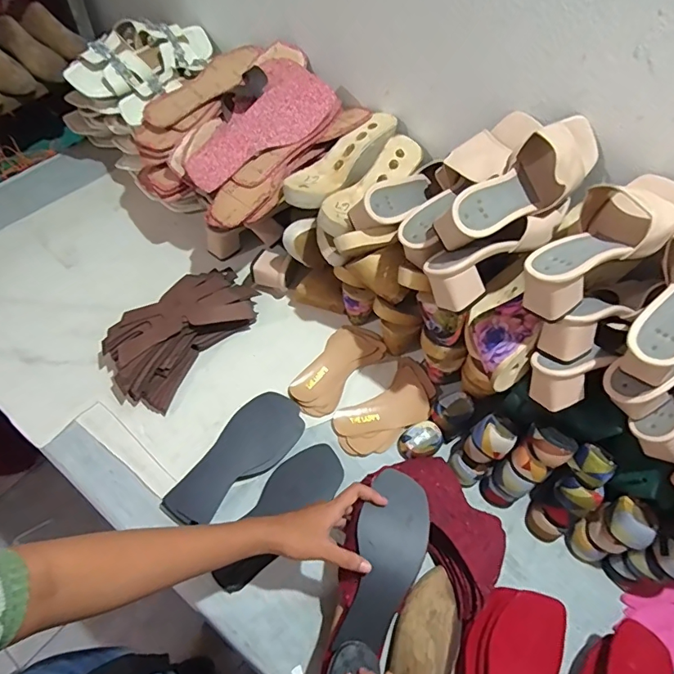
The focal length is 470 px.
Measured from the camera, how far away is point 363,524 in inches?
21.36

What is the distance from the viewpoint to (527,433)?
61.8 cm

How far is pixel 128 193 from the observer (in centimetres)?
90.1

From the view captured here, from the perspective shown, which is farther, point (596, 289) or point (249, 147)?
point (249, 147)

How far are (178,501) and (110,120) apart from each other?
700mm

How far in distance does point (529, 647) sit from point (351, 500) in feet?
0.845

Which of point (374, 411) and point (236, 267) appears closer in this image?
point (374, 411)

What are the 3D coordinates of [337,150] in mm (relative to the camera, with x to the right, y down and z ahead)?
(0, -298, 749)

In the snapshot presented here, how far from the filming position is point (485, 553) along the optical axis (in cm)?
57.8

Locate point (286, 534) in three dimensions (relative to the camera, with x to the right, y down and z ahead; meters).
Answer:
(-0.054, 0.210, 0.492)

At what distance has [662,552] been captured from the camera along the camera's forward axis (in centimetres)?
57.2

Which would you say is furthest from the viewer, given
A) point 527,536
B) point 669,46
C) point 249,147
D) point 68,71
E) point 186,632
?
point 186,632

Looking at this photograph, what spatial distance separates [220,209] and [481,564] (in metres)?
0.603

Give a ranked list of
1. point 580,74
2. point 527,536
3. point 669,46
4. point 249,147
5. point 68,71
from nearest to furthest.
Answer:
1. point 669,46
2. point 580,74
3. point 527,536
4. point 249,147
5. point 68,71

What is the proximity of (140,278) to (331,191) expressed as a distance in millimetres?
348

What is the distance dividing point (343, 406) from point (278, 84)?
520 mm

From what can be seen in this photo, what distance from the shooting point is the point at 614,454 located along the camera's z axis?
0.609 meters

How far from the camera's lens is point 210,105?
2.495 feet

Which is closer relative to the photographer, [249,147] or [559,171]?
[559,171]

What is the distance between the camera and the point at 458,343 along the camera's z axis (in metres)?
0.669

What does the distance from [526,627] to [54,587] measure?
0.496 m

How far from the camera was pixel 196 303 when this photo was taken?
28.67 inches

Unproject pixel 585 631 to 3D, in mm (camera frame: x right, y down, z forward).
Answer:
(316, 375, 594)
